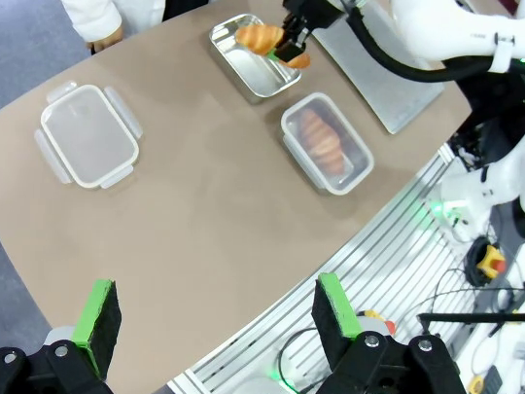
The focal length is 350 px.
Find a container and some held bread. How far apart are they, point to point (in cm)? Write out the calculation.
Container: pixel (328, 141), depth ~ 66.2 cm
Held bread: pixel (268, 39), depth ~ 55.3 cm
Difference in the image plane ~ 20.5 cm
Depth difference = 66.2 - 55.3 = 10.9 cm
Total distance = sqrt(difference in the image plane**2 + depth difference**2) = sqrt(20.5**2 + 10.9**2) = 23.2 cm
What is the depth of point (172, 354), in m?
0.56
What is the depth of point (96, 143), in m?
0.61
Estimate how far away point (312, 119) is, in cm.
69.2
